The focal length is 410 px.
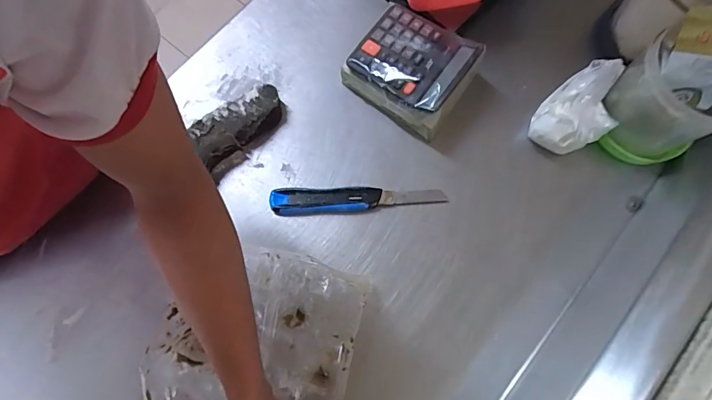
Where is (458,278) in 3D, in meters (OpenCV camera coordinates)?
(0.140, 0.107, 0.560)

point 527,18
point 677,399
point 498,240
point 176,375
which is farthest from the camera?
point 527,18

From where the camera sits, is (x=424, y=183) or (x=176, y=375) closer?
(x=176, y=375)

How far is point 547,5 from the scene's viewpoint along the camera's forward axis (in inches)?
25.82

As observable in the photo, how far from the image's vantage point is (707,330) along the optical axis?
1.274ft

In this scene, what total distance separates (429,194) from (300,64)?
27.9cm

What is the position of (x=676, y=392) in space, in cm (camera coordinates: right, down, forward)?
(28.8, 17.3, 37.0)

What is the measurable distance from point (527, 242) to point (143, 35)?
508 millimetres

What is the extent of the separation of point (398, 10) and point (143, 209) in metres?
0.435

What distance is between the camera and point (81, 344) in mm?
516

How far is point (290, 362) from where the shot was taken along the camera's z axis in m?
0.519

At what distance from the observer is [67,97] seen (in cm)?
23.3

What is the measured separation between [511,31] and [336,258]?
0.450 metres

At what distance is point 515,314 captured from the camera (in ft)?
1.774

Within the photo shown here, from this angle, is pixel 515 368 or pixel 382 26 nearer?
pixel 515 368

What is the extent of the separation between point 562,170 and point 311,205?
364 mm

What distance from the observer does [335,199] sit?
0.558 m

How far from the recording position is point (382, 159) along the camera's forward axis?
591 millimetres

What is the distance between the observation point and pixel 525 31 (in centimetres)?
65.7

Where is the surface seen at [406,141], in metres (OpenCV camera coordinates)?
(0.073, -0.085, 0.599)

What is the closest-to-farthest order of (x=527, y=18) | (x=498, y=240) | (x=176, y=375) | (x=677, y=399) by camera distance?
1. (x=677, y=399)
2. (x=176, y=375)
3. (x=498, y=240)
4. (x=527, y=18)

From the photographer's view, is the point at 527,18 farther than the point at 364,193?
Yes

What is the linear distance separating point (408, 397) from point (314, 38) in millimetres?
536
